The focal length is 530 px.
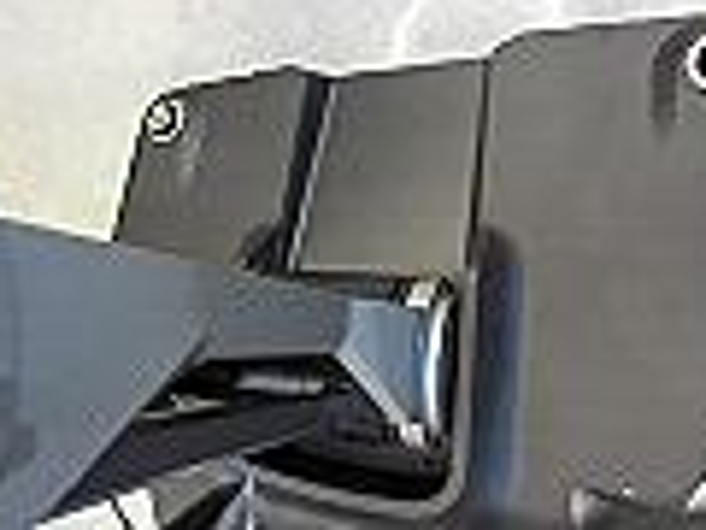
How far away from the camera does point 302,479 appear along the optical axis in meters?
0.40

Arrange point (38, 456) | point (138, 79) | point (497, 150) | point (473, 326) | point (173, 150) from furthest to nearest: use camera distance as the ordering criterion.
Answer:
point (138, 79), point (173, 150), point (497, 150), point (473, 326), point (38, 456)

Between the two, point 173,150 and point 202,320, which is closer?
point 202,320

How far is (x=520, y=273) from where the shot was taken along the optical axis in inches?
16.10

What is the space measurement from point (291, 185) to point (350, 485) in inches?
11.33

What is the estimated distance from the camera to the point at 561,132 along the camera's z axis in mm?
430

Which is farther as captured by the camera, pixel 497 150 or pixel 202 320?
pixel 497 150

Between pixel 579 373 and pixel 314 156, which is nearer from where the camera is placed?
pixel 579 373

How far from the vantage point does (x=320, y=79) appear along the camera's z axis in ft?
1.89

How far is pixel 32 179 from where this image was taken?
1.09m

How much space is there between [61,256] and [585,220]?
14.50 inches

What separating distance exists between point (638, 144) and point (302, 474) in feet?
1.18

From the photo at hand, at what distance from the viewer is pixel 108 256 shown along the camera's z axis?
6.09 inches

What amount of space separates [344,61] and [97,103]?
0.54 metres

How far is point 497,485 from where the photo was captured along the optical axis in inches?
14.52

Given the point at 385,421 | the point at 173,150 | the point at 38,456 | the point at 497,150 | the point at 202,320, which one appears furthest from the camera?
the point at 173,150

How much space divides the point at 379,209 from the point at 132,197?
0.975 ft

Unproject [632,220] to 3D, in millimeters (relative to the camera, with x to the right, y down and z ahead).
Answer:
(206, -33, 396)

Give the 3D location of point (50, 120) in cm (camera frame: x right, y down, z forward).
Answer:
(-64.0, -30.5, 110.0)

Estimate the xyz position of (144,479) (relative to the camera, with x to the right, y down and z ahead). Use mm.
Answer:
(-71, 73, 179)

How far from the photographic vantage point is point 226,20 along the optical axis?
0.95 metres

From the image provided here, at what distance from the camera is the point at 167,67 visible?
0.99m

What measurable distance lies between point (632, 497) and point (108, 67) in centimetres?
111.9
